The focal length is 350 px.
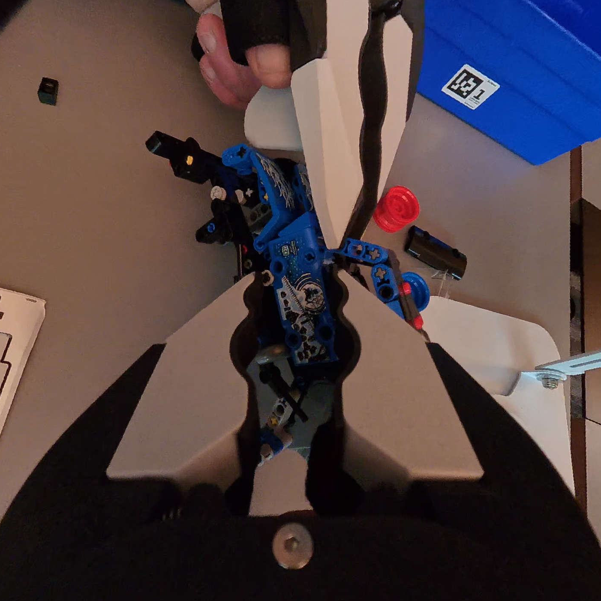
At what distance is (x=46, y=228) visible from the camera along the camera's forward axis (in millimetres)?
190

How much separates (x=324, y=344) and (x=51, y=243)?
16.3 cm

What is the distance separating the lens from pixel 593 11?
39.4cm

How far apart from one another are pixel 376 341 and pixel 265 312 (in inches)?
2.64

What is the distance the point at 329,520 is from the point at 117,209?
0.212 metres

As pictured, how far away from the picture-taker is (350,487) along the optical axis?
0.151 m

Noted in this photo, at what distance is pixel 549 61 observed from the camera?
281 millimetres

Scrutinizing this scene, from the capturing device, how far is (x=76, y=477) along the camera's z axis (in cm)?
6.0

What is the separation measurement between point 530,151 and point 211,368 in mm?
426

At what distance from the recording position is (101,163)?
0.210 meters

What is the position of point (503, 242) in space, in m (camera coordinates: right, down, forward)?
(0.194, -0.055, 0.335)

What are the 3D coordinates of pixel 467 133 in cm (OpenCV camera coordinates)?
(17.0, -16.9, 35.7)

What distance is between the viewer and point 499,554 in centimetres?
5.1

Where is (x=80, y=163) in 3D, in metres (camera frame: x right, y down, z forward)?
(-0.131, -0.081, 0.205)

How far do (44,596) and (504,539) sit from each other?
2.58 inches

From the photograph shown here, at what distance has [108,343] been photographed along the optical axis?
0.187 meters

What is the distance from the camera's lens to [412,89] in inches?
6.43

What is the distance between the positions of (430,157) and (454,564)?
34.0cm
